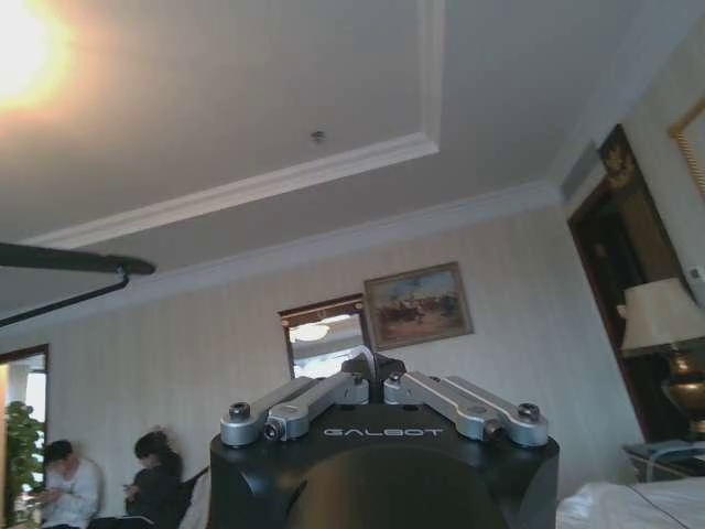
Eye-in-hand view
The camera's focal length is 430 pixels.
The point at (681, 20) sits 1.836 m from the camera.
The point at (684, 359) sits 1.989 m from the camera.
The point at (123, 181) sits 2.747 m from the camera.
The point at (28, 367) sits 4.266 m from the camera.
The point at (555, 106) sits 2.623 m from the camera.
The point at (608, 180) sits 2.713 m from the camera.
